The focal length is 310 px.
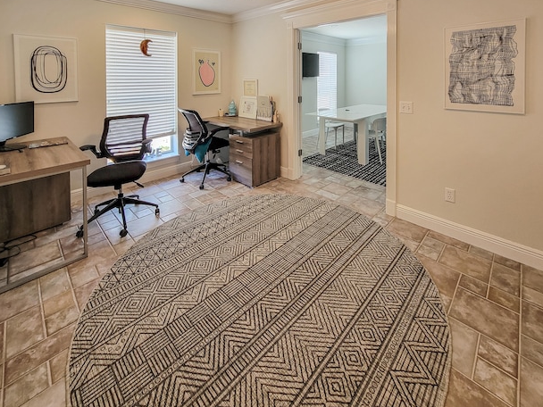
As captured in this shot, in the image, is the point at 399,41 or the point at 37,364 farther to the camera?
the point at 399,41

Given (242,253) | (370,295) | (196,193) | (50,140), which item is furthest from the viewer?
(196,193)

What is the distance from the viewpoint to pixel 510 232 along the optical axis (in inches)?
102

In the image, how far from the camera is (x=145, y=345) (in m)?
1.74

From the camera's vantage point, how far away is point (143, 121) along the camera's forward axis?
3613 millimetres

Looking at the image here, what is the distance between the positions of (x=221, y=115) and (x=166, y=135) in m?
1.00

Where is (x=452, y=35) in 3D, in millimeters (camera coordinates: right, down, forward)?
(1543, -1436, 2620)

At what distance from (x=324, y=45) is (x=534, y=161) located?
640 centimetres

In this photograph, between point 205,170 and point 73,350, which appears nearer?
point 73,350

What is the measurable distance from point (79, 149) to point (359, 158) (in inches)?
162

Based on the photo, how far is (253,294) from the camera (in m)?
2.17

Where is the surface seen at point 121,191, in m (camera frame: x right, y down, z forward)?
(-1.64, -0.13, 3.41)

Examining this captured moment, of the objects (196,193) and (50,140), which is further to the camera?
(196,193)

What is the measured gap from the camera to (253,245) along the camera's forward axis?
2.82 m

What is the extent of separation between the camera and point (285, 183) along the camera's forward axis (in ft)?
14.9

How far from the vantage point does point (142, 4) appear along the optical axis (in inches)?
156

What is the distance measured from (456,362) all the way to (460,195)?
1729 millimetres

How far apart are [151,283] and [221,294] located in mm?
552

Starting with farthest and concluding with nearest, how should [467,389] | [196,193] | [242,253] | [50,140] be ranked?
[196,193] → [50,140] → [242,253] → [467,389]

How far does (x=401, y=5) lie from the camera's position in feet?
9.63

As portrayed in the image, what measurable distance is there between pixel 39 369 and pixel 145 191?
2885mm

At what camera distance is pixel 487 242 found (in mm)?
2727

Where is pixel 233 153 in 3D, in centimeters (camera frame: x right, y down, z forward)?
(-56, -74, 456)
